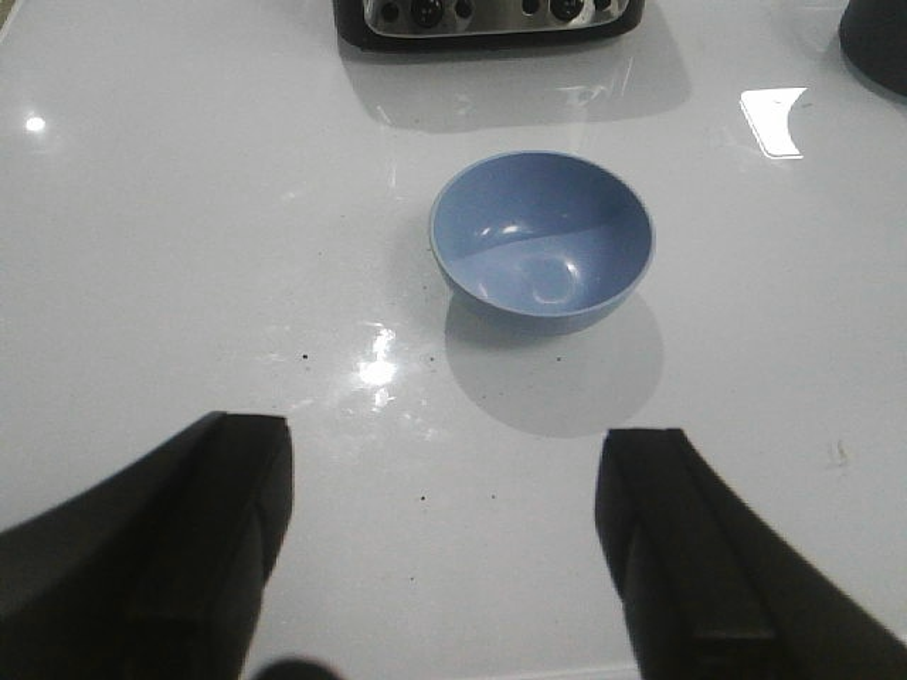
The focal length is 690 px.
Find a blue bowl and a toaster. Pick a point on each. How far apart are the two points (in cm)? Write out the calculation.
Blue bowl: at (543, 241), depth ≈ 47.6 cm
Toaster: at (373, 24), depth ≈ 58.1 cm
Offset in the image plane ≈ 22.9 cm
Depth offset = 58.1 - 47.6 = 10.5 cm
Straight-line distance = √(offset in the image plane² + depth offset²) = √(22.9² + 10.5²) = 25.2 cm
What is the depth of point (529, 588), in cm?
34.8
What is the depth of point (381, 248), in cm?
48.2
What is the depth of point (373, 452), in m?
0.391
